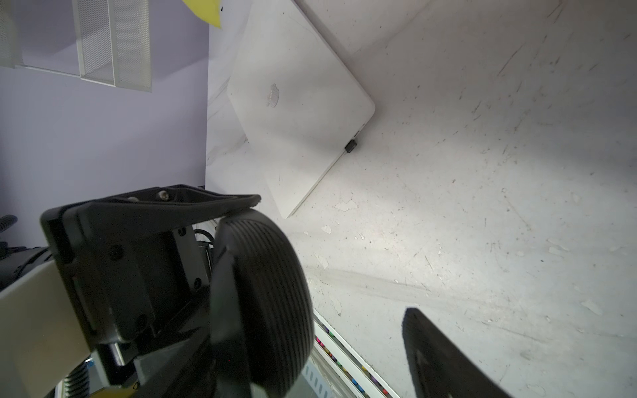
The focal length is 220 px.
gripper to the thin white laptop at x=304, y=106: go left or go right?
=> The thin white laptop at x=304, y=106 lies to the gripper's left.
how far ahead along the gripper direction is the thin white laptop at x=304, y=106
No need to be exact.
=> Along where the gripper points, the separation between its tips and the thin white laptop at x=304, y=106 is 26 centimeters.
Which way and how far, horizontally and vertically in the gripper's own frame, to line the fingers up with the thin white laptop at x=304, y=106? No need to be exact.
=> Aligning the claw with the thin white laptop at x=304, y=106 in the tool frame takes 2 centimeters left and 5 centimeters up.
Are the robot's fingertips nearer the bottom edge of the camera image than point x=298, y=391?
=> No.
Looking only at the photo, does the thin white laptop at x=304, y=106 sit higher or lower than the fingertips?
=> In the photo, the thin white laptop at x=304, y=106 appears higher than the fingertips.
